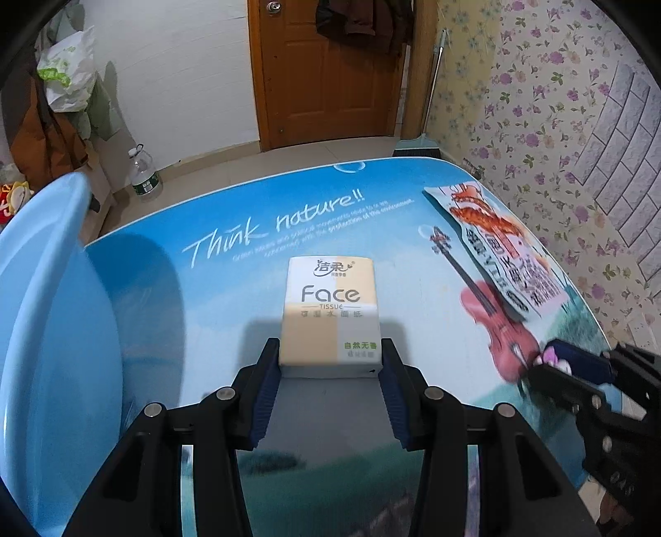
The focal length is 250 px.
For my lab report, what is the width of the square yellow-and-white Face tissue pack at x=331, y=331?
Around 0.044 metres across.
